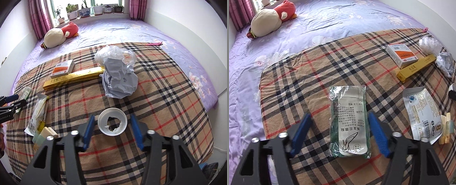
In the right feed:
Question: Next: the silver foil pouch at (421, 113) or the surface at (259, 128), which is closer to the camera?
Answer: the silver foil pouch at (421, 113)

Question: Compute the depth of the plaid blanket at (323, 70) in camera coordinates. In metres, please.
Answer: 0.157 metres

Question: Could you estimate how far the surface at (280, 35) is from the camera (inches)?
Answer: 24.2 inches

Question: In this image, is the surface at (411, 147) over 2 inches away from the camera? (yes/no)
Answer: yes

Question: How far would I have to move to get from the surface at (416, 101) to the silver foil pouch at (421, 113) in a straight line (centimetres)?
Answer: 1.9 centimetres

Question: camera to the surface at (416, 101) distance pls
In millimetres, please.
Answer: 122 millimetres

